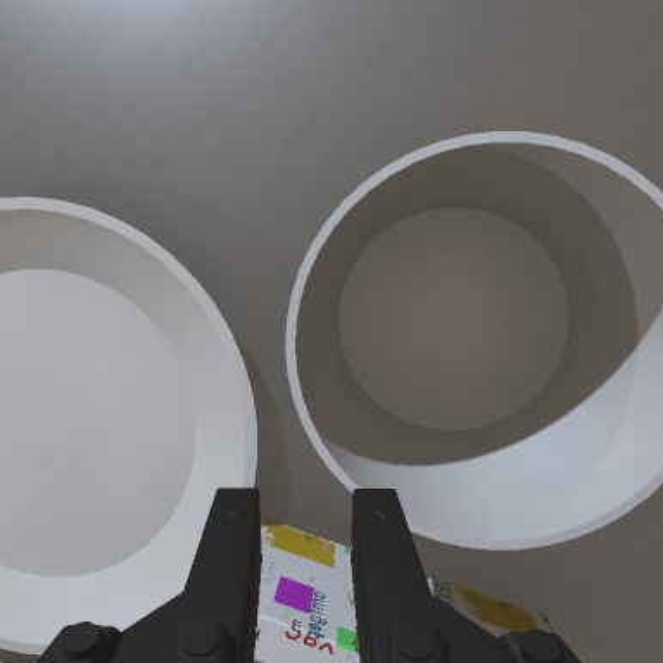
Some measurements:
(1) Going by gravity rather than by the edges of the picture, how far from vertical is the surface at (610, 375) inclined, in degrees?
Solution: 6°.
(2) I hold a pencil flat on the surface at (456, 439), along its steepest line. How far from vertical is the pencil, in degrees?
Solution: 9°.
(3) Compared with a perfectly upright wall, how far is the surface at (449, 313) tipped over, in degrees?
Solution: 90°.
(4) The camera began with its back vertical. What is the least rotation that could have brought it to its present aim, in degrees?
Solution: 84°.
